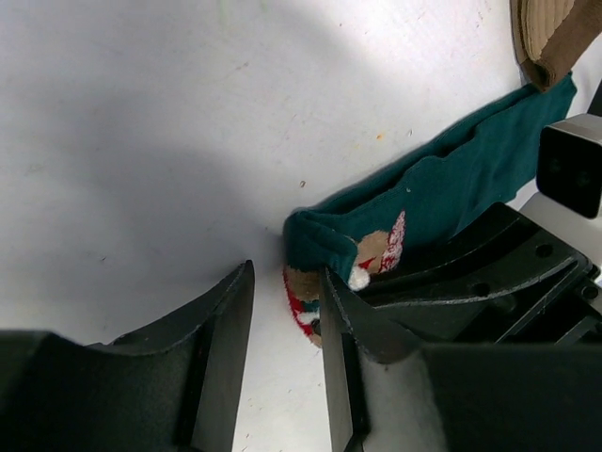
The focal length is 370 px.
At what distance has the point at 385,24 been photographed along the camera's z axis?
135mm

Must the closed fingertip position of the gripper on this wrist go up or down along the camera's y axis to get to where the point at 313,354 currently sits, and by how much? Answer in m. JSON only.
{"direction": "down", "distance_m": 0.059}

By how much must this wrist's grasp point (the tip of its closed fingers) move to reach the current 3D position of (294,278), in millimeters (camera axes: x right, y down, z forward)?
(4, 4, 12)

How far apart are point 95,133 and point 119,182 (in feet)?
0.050

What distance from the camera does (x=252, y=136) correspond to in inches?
4.87

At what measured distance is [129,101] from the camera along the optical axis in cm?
9.5

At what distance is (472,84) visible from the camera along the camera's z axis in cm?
18.8

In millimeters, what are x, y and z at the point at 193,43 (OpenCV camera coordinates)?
(-29, -50, 98)

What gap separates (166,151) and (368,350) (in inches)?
3.16

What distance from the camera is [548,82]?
20.4cm

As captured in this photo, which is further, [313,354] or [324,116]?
[313,354]

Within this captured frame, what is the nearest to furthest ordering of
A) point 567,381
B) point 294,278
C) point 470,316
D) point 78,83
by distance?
1. point 567,381
2. point 78,83
3. point 294,278
4. point 470,316

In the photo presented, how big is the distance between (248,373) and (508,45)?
0.719 ft

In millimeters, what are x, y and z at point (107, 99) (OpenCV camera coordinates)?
(-49, -33, 92)

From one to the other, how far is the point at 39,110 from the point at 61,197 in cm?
2.3

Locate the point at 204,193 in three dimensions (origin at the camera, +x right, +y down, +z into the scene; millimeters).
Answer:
(-32, -12, 123)

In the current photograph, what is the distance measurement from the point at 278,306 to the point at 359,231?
0.179 ft

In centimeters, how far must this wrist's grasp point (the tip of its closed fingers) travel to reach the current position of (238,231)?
2.6

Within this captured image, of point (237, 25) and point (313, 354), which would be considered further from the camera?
point (313, 354)

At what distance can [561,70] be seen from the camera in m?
0.200

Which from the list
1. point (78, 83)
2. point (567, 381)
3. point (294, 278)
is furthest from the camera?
point (294, 278)

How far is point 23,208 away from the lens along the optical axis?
9.3 centimetres

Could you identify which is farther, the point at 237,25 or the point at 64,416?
the point at 237,25

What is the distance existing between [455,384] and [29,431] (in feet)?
0.128

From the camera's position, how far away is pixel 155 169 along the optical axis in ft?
0.357

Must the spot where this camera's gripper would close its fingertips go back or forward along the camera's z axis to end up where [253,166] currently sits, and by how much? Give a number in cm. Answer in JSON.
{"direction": "back", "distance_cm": 1.9}

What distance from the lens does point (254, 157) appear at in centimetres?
12.8
